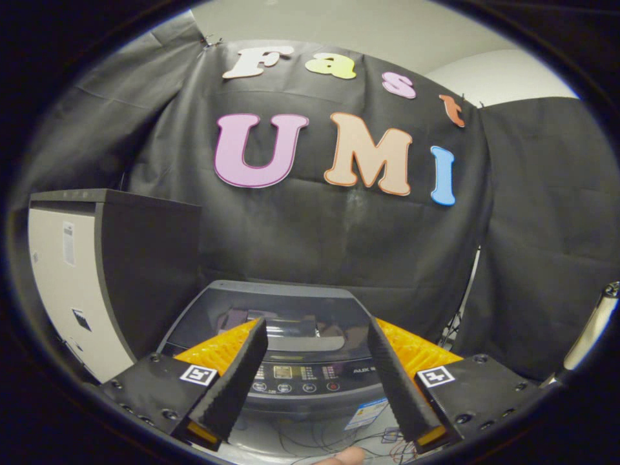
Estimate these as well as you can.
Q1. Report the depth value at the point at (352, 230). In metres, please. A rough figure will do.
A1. approx. 0.66 metres

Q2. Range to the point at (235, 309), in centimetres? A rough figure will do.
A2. approx. 39 centimetres

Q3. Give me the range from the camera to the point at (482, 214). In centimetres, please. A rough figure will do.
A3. approx. 73 centimetres

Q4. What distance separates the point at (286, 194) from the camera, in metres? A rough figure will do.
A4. approx. 0.63 metres

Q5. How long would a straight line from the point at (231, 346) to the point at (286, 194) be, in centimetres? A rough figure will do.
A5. approx. 57 centimetres

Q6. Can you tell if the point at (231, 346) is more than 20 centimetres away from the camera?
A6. no

